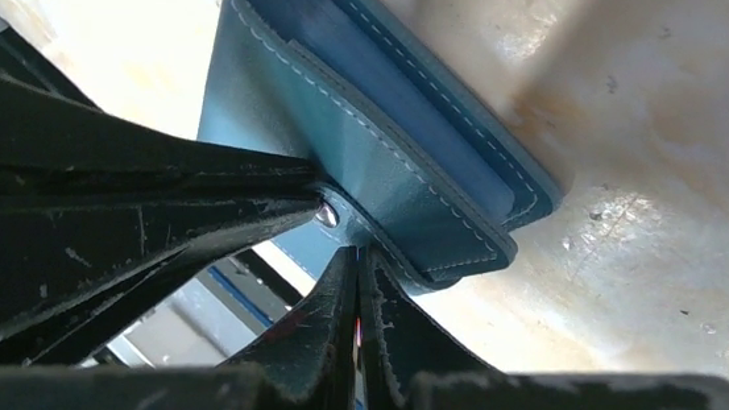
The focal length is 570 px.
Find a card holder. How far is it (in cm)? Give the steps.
Pixel: (332, 92)
Edges: (221, 15), (478, 272)
Apparent size = √((478 − 221)² + (272 − 15)²) = 363 px
Physical size ≈ 7.1 cm
Distance from the camera = focal length × physical size / apparent size = 570 × 7.1 / 363 = 11.1 cm
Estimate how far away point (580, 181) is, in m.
0.102
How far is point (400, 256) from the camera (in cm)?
13.3
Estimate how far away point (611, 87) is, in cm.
8.5
